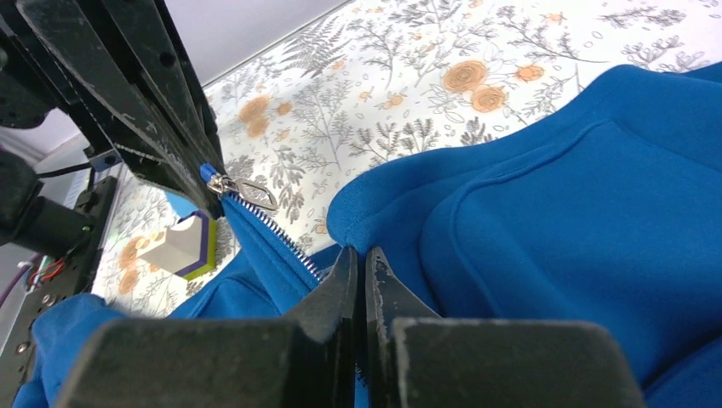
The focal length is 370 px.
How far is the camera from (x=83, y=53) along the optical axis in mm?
170

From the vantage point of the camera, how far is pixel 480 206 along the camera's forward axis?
193 mm

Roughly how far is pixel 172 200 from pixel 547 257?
0.345m

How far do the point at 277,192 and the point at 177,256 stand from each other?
0.346 feet

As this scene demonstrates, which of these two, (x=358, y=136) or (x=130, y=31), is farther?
(x=358, y=136)

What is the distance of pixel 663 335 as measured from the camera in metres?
0.158

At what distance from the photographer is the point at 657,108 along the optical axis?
0.657 ft

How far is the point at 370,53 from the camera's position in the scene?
415mm

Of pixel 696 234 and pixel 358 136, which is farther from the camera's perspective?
pixel 358 136

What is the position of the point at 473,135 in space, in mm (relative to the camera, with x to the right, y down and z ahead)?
(87, -58, 294)

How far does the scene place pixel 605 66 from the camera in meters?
0.274

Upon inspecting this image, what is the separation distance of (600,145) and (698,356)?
11.1cm

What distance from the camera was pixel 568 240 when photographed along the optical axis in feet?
0.590

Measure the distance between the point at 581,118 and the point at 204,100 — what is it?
235 mm

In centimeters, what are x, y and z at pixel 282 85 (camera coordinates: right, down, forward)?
(-10.4, -15.5, 46.2)

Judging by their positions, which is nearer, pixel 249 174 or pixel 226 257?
pixel 226 257

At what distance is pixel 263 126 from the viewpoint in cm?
43.4

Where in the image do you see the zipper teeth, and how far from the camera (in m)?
(278, 231), 0.171 m
